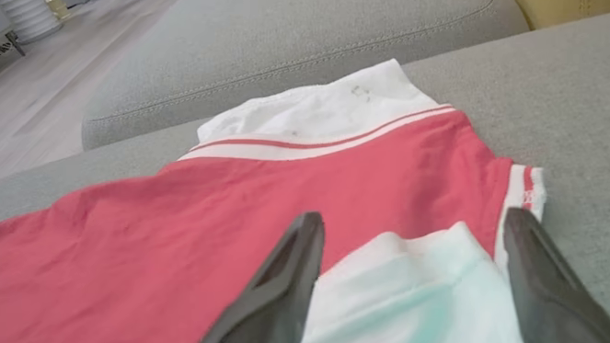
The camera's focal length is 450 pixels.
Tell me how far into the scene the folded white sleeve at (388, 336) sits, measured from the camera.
12.7 centimetres.
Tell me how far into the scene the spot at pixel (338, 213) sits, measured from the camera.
19.2 centimetres.
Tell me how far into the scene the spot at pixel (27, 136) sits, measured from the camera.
179.2 centimetres.
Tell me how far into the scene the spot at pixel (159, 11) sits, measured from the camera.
275.9 centimetres.
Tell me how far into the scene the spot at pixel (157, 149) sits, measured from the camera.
34.6 centimetres.
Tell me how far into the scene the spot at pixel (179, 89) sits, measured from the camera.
56.0 centimetres.
